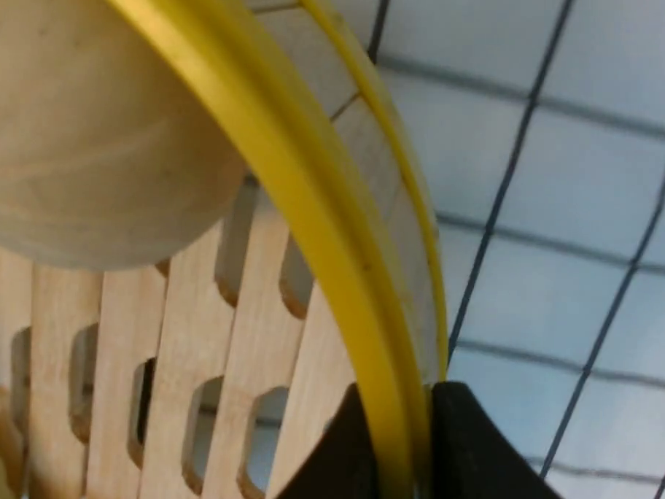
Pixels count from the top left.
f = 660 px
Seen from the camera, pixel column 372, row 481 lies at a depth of 8.6 centimetres.
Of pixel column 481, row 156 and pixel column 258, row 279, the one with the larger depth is pixel column 481, row 156.
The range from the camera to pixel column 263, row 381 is 13.2 centimetres.
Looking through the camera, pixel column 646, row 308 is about 21.4 centimetres away.
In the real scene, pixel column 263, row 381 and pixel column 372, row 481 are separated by 5.0 centimetres, point to point.
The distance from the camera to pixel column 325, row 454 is 9.0 centimetres.
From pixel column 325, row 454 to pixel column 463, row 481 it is 1.9 centimetres.
